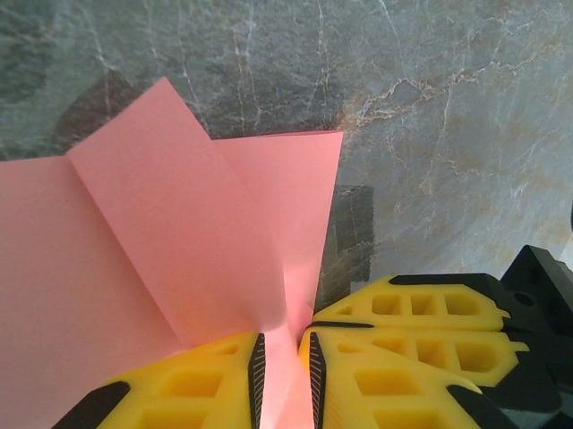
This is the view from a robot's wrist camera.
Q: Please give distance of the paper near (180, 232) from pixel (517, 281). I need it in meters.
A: 0.134
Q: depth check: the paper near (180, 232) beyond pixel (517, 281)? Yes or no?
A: No
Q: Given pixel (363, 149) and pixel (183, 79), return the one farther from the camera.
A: pixel (363, 149)
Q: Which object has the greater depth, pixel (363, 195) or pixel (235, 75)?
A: pixel (363, 195)
